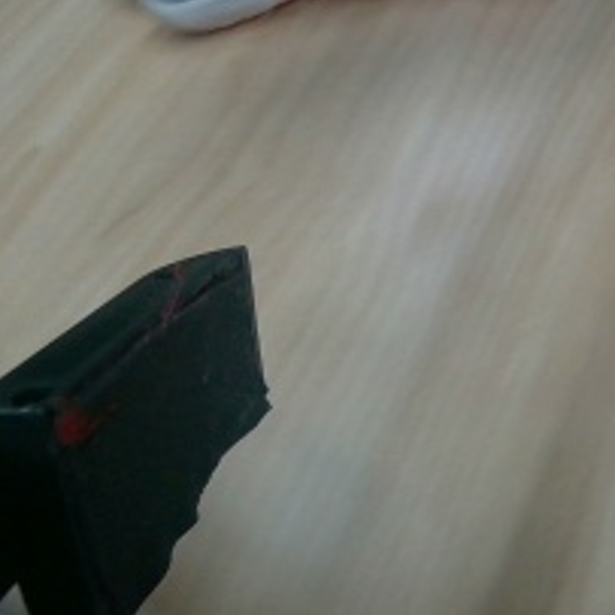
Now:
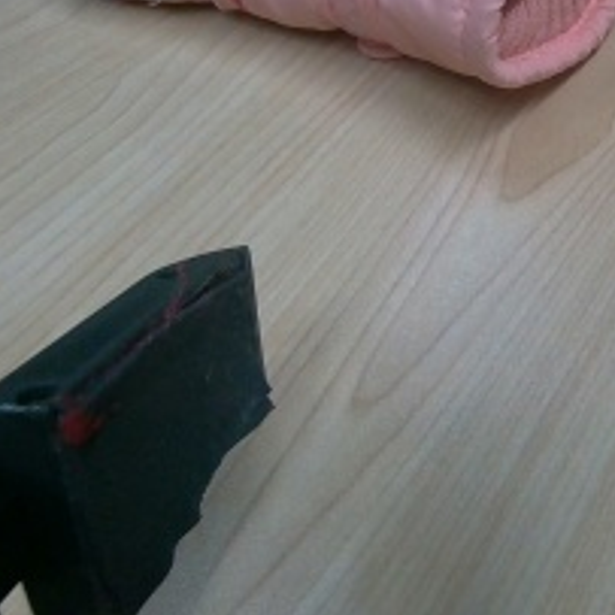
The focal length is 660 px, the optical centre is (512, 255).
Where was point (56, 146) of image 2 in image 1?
[322, 310]
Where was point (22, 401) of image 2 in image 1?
on the gripper
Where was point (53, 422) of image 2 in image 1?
on the gripper
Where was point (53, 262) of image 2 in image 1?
[371, 416]
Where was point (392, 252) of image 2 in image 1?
out of view
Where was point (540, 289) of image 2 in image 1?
out of view
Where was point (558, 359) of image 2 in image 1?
out of view
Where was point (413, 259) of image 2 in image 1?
out of view
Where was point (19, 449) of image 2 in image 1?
on the gripper
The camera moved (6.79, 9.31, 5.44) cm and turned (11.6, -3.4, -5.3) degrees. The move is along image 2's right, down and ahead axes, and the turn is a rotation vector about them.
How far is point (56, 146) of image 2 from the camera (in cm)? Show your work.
Same point in image 1: (322, 310)
Lens distortion: small
Corrected for the turn = (322, 310) rotated by (-11.6, 3.4, 5.3) degrees = (347, 430)
Disparity in x = 347 − 56 = 291 px
Pixels from centre = 347 − 512 = -165 px
Depth = (focal length × move right − pixels from centre × move ahead) / disparity = (660 × 6.79 − (-165) × 5.44) / 291 = (4481.4 − (-897.6)) / 291 = 5379 / 291 = 18.5 cm
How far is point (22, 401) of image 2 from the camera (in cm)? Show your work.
Same point in image 1: it moves with the camera, so can't triangulate
Estimated depth ≈ 5.7 cm
